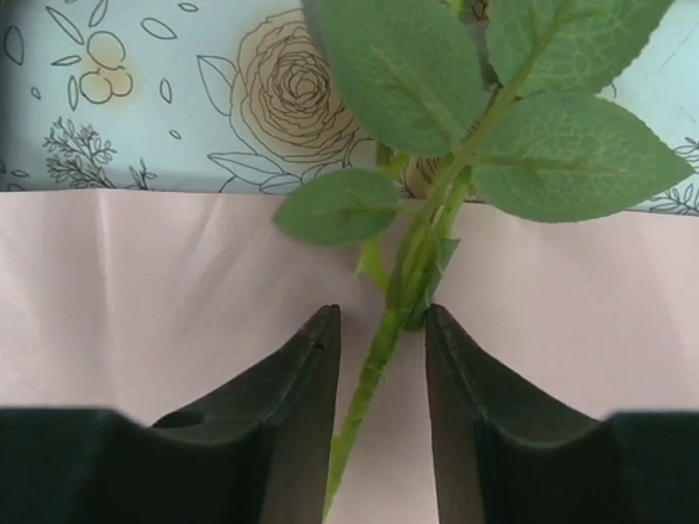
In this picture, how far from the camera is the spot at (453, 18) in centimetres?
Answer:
10.9
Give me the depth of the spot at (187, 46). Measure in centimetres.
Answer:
13.9
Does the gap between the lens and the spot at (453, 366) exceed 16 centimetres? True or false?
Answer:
false
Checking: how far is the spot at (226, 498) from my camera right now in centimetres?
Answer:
4.9
